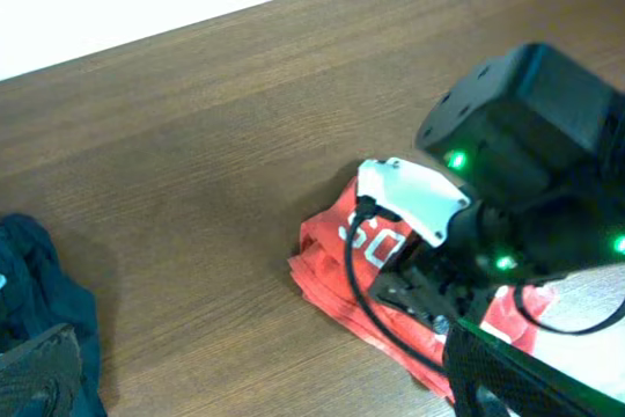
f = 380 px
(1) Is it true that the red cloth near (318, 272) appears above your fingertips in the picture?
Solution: yes
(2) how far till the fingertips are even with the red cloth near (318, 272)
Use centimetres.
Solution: about 27.3 centimetres
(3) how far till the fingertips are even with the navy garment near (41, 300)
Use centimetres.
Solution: about 23.0 centimetres
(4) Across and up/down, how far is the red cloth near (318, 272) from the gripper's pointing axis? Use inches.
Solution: 2.3 inches right; 6.9 inches down
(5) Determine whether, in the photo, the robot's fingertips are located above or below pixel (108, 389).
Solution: above
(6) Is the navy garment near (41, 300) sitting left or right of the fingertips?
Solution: left
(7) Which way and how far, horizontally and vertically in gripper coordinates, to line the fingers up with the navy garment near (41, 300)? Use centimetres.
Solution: 22.9 centimetres left; 18.0 centimetres down
